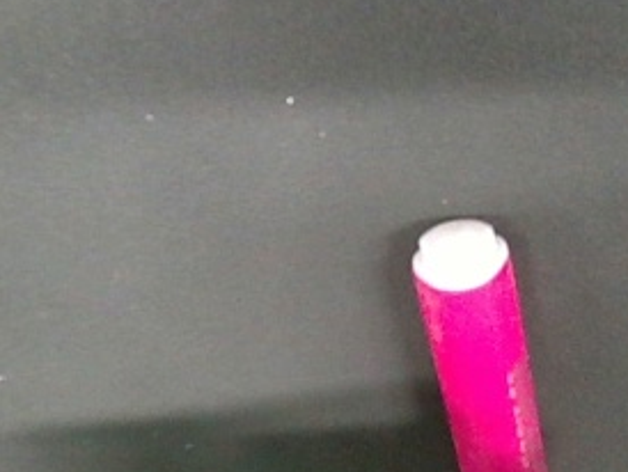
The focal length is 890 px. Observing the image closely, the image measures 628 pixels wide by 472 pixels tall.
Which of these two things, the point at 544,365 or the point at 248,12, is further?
the point at 544,365

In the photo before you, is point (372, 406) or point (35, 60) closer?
point (35, 60)

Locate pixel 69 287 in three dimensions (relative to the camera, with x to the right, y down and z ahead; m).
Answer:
(-0.039, 0.008, 0.152)

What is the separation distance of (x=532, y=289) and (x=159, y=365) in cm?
6.6

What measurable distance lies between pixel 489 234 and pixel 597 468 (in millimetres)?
60

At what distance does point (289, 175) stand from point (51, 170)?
0.118 ft

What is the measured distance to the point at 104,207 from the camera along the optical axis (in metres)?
0.145

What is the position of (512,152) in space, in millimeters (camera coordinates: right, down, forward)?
(32, -13, 139)

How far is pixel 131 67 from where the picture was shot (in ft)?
0.442

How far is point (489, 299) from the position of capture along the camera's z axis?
137 millimetres

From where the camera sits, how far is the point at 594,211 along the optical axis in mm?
143

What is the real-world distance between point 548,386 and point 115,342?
77 millimetres

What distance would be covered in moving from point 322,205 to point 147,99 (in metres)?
0.031

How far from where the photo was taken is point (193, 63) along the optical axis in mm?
134

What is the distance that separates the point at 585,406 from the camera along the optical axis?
0.162 m

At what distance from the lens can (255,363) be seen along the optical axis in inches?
6.25

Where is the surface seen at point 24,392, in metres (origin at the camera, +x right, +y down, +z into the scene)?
(-0.049, 0.027, 0.162)

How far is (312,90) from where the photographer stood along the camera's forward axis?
0.443 ft

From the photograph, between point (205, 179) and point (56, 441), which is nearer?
point (205, 179)

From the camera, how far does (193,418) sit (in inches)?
6.48

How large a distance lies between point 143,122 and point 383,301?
49 millimetres
